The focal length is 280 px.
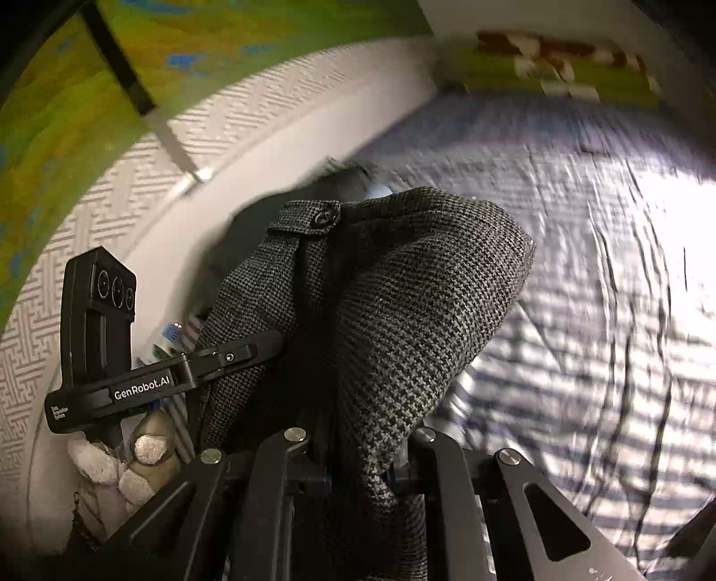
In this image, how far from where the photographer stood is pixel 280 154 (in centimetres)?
64.5

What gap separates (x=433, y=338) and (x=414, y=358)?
0.01 meters

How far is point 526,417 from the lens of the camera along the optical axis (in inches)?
7.35

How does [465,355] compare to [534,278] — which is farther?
[534,278]

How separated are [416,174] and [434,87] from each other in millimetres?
1116

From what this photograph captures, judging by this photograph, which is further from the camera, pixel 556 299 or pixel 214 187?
pixel 214 187

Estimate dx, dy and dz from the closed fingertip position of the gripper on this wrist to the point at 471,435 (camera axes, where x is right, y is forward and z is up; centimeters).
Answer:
(8.8, 6.9, -6.8)

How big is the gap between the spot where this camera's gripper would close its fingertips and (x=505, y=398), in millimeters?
148

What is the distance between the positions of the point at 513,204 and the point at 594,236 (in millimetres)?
137

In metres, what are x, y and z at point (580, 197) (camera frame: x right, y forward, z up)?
(0.331, 0.299, 0.173)

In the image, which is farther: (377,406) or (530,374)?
(530,374)

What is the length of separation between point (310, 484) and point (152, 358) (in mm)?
641

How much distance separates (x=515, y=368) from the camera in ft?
0.71

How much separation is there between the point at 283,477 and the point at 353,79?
1053 millimetres

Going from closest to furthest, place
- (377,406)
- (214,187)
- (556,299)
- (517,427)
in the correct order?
1. (377,406)
2. (517,427)
3. (556,299)
4. (214,187)

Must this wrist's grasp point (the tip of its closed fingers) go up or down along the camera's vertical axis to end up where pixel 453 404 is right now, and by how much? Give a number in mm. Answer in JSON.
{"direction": "down", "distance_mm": 46}

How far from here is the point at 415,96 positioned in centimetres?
100.6

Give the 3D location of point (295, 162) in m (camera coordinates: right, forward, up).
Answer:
(-0.197, 0.695, 0.426)

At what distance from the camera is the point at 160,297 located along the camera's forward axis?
52.3cm

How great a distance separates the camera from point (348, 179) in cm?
40.0

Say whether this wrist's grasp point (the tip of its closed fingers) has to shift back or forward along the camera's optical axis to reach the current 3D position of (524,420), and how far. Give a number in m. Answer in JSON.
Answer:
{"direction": "forward", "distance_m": 0.057}

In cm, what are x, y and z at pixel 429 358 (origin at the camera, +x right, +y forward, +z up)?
(2.3, 9.3, -1.7)

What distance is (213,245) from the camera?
60.0 cm

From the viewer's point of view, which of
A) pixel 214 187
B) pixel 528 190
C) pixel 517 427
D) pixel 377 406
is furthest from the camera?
pixel 214 187

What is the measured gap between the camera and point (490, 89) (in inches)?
32.19

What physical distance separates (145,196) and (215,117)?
9.13 inches

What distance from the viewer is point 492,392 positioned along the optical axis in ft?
0.71
